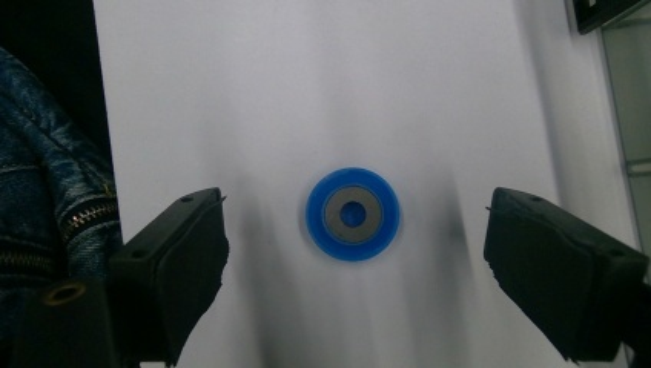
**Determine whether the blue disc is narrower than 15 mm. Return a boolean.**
false

